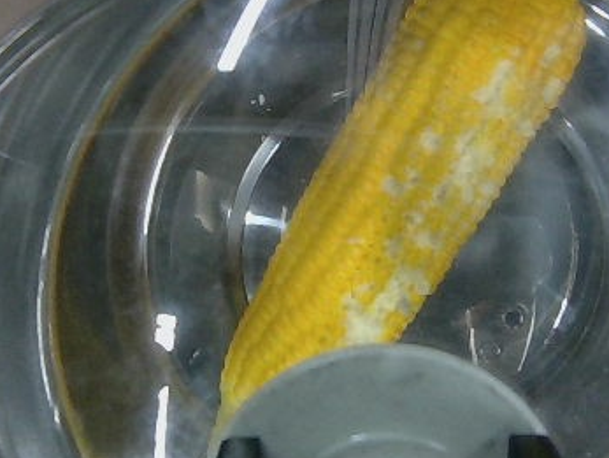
- How far is the surface at (485, 44) from me, looking through this camera, in mm? Just the number.
= 218
- Is the surface at (53, 227) or the surface at (522, 230) the nearer one?
= surface at (53, 227)
- i need the depth for the surface at (341, 165)
In mm, please. Just the number.
= 235
